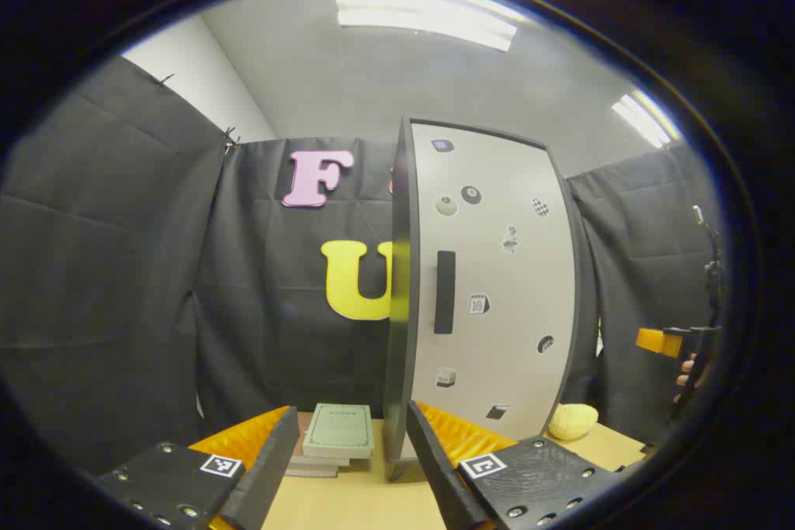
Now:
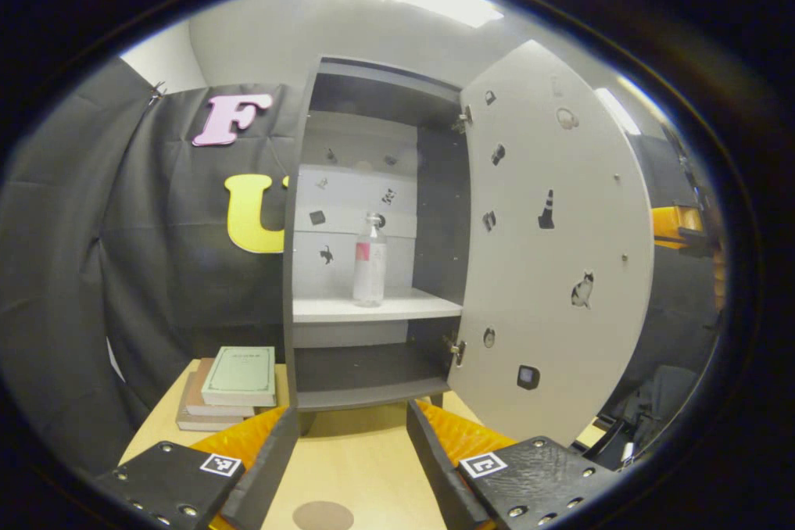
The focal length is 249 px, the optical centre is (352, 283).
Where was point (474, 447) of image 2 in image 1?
on the gripper
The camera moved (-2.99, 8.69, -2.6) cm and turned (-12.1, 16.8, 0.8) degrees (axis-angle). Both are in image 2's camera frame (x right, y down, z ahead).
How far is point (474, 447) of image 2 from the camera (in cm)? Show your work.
Same point in image 1: it moves with the camera, so can't triangulate
Depth: about 8.0 cm
